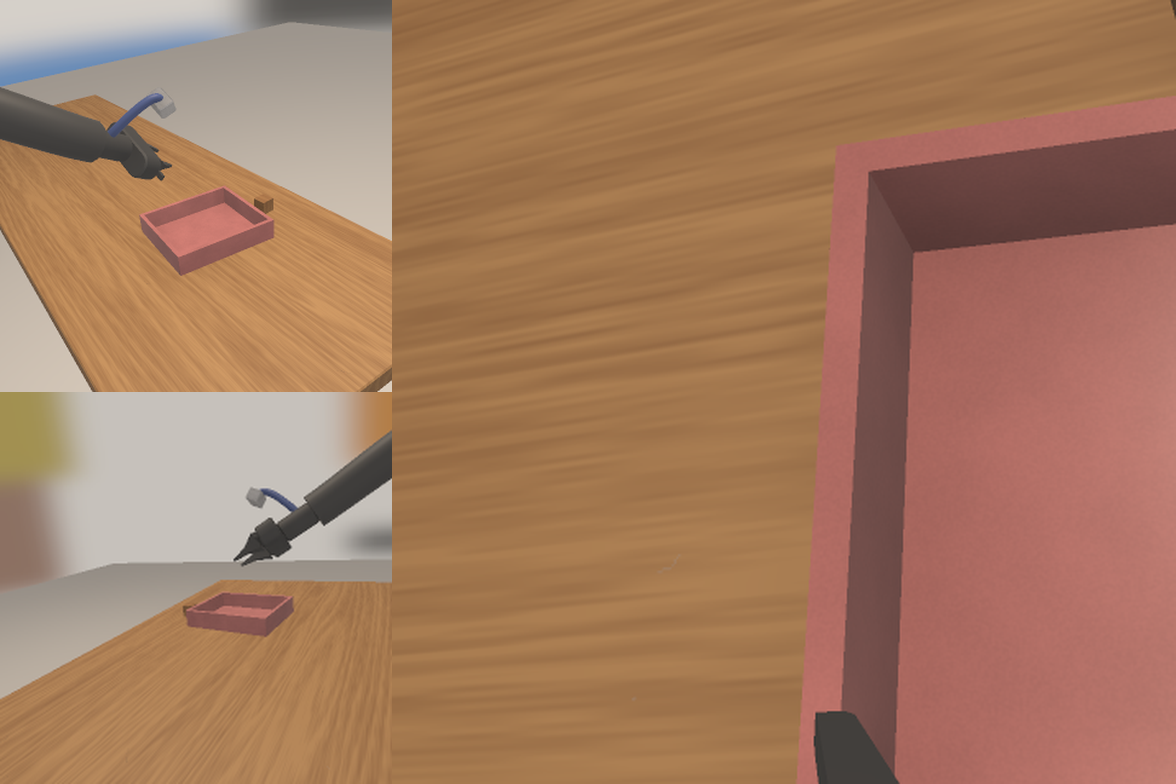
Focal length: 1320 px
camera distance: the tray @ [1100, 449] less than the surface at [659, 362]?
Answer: yes
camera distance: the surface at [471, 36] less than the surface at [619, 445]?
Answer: no
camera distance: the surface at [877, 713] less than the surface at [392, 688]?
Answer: yes
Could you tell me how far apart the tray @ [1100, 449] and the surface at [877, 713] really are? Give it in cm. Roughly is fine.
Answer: 6 centimetres
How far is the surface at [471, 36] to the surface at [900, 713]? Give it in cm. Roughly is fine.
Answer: 22 centimetres
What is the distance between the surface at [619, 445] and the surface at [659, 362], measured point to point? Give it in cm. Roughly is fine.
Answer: 2 centimetres
